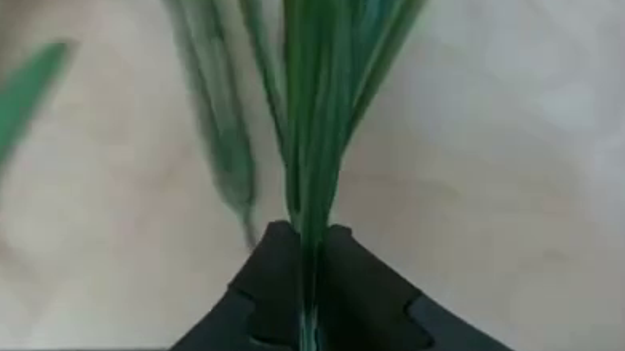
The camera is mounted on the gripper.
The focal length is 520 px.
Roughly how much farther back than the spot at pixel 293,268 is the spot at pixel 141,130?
2.1 inches.
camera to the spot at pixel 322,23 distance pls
4.1 inches.
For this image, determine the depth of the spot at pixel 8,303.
5.7 inches.
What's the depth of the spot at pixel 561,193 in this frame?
5.2 inches.
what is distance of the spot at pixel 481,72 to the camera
5.0 inches.
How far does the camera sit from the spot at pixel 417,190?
5.3 inches.
